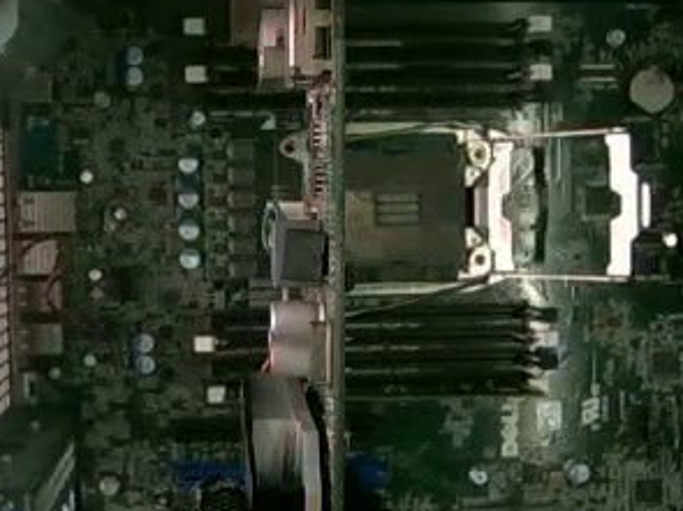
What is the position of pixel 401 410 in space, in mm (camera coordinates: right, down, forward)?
(26, 69, 411)

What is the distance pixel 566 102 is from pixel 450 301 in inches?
4.02

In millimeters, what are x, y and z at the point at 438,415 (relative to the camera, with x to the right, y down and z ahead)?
(42, 71, 414)

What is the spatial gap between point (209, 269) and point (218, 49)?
0.312 feet

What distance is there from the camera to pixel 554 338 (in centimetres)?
40.1

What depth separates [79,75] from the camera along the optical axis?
1.263ft

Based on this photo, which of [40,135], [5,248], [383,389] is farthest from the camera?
[383,389]

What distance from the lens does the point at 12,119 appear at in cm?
35.8

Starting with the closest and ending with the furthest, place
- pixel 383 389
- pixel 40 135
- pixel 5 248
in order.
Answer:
pixel 5 248 < pixel 40 135 < pixel 383 389

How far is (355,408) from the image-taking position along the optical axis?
16.03 inches

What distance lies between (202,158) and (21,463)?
0.495 feet

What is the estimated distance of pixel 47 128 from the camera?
38.2 cm

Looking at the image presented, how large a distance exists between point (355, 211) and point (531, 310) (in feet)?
0.295

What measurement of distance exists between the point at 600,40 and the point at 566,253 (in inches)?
3.77

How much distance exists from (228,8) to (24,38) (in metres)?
0.116

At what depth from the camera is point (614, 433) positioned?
425 millimetres

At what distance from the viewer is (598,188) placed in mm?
418

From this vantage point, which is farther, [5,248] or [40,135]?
[40,135]

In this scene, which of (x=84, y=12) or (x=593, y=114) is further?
(x=593, y=114)

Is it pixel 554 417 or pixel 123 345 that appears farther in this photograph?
pixel 554 417

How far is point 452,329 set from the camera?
41.0 centimetres

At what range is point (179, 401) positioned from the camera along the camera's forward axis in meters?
0.397

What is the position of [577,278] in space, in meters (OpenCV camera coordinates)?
(0.095, 0.009, 0.380)
